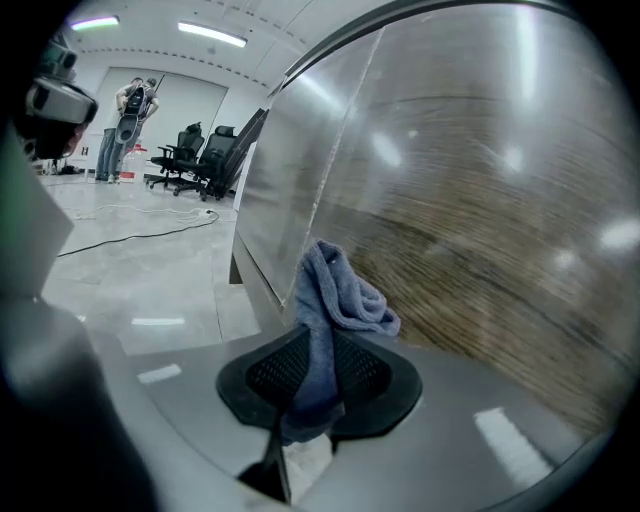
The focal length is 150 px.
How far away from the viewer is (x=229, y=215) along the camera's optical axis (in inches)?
50.01

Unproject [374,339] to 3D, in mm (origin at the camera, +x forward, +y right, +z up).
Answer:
(78, 29, -49)

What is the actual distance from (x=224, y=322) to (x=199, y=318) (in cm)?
6.9

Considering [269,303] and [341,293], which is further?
[269,303]

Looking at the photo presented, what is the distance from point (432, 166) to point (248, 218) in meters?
0.347

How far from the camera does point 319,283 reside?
10.1cm

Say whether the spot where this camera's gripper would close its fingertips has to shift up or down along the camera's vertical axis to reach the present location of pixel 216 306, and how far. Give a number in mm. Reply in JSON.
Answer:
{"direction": "down", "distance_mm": 98}

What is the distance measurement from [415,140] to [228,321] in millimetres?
489

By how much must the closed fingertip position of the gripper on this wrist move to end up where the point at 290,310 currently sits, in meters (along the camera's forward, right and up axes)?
(0.057, -0.032, -0.011)

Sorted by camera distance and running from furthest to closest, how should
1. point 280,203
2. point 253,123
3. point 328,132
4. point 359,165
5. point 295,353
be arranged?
point 253,123
point 280,203
point 328,132
point 359,165
point 295,353

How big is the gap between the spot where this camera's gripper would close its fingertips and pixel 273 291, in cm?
11.6

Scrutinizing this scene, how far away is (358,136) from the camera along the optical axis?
104 millimetres

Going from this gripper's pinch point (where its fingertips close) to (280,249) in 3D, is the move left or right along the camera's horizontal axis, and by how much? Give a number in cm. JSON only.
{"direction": "left", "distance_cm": 5.0}

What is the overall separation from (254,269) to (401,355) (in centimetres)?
26.5

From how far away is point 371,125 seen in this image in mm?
94

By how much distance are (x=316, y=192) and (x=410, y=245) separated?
0.102 meters

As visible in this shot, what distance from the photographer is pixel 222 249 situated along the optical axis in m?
0.668

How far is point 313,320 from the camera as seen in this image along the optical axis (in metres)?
0.097

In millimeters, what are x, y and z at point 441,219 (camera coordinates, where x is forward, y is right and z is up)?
(62, 58, 18)

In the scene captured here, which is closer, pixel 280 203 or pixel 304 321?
pixel 304 321

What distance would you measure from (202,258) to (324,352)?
2.250 feet

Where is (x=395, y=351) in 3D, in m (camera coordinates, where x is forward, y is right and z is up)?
(0.065, 0.037, -0.050)

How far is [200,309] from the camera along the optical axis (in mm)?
333

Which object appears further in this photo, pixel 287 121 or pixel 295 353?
pixel 287 121

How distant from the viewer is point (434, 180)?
0.064 m

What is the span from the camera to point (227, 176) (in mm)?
1888

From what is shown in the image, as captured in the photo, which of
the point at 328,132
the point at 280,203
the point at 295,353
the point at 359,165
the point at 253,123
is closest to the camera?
the point at 295,353
